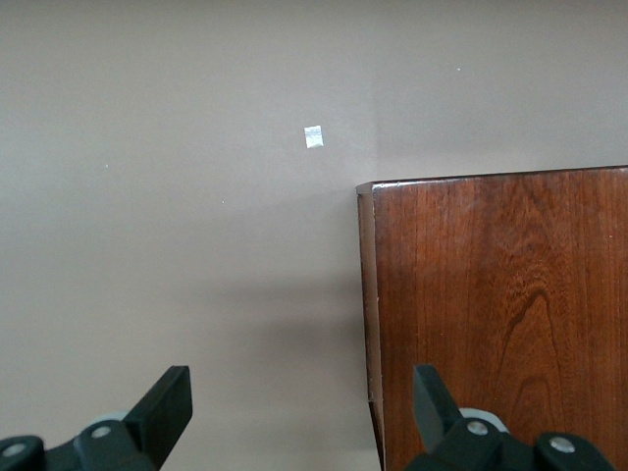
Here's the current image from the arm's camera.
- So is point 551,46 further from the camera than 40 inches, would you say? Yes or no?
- no
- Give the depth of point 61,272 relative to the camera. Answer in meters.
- roughly 0.584 meters
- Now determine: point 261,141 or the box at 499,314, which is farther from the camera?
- point 261,141
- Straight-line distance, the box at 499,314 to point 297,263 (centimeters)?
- roughly 29.6 centimeters
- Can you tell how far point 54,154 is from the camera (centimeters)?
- roughly 56.4 centimeters
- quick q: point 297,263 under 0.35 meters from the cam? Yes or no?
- no
